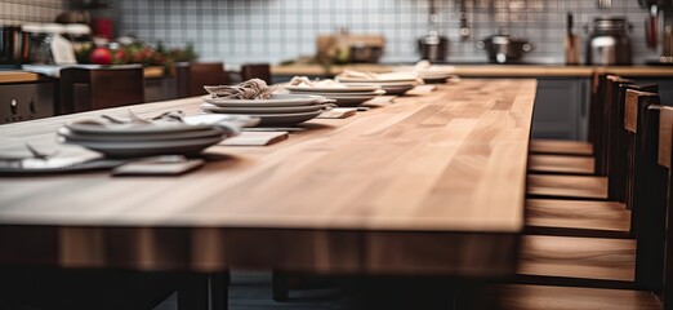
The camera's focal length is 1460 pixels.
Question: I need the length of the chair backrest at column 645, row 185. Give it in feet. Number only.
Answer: 1.3

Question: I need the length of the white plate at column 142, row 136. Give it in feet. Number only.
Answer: 1.0

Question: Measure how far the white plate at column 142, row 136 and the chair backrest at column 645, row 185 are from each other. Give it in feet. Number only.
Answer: 3.4

